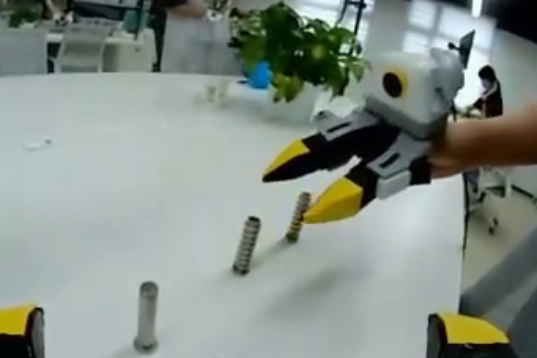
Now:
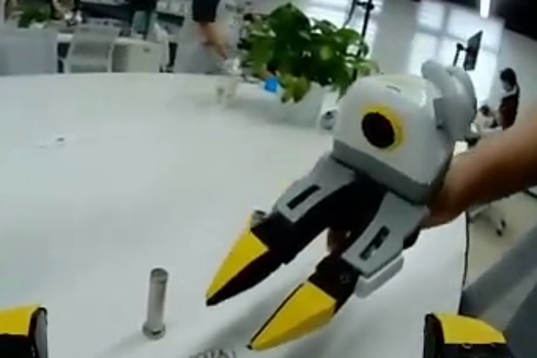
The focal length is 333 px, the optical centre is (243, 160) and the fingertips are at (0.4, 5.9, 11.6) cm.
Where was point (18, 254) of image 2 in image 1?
[8, 258]
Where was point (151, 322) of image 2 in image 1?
[143, 336]
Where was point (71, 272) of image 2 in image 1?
[62, 276]
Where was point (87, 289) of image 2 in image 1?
[80, 293]
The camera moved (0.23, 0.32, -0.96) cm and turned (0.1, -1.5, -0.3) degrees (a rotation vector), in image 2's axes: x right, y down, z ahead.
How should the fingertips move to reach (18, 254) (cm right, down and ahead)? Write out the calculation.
Match in image 1: (8, 258)
Lens distortion: too large to triangulate
Depth by eye: about 23.6 cm
Right of the camera: about -19.8 cm
Down from the camera: about 8.2 cm
Offset = (right, down, depth) - fingertips = (-19.8, 8.2, 23.6) - (0.4, 5.9, 11.6) = (-20.2, 2.3, 12.0) cm
Would closing now pinch that exact spot? no
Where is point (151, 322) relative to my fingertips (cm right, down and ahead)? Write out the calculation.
Match in image 1: (143, 336)
Lens distortion: too large to triangulate
Depth by eye: about 20.2 cm
Right of the camera: about -6.2 cm
Down from the camera: about 11.0 cm
Offset = (right, down, depth) - fingertips = (-6.2, 11.0, 20.2) - (0.4, 5.9, 11.6) = (-6.6, 5.1, 8.6) cm
Would closing now pinch that exact spot? no
